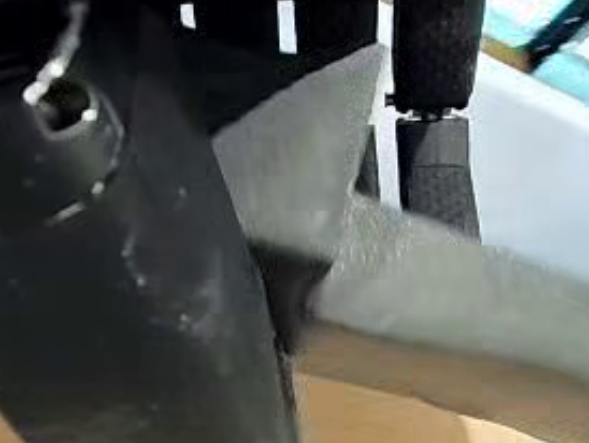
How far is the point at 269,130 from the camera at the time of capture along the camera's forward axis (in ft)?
0.210

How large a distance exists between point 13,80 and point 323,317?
35 mm

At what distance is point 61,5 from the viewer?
2.11 inches

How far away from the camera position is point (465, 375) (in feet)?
0.239

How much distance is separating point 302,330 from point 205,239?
15mm

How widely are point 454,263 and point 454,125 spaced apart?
66mm

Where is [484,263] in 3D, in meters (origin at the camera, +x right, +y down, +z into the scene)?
(0.021, 0.005, 0.073)

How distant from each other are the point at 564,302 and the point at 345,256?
0.031 m

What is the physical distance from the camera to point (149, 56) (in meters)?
0.058

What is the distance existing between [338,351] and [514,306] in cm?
2.1

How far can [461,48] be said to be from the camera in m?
0.121

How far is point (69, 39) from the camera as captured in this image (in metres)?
0.053

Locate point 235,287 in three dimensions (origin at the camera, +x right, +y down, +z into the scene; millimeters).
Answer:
(-6, 6, 63)

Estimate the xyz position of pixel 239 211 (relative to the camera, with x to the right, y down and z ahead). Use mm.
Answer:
(-5, -1, 62)

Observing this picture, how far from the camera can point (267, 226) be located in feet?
0.203

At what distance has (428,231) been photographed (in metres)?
0.070

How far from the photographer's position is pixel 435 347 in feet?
0.225

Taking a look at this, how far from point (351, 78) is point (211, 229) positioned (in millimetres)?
24
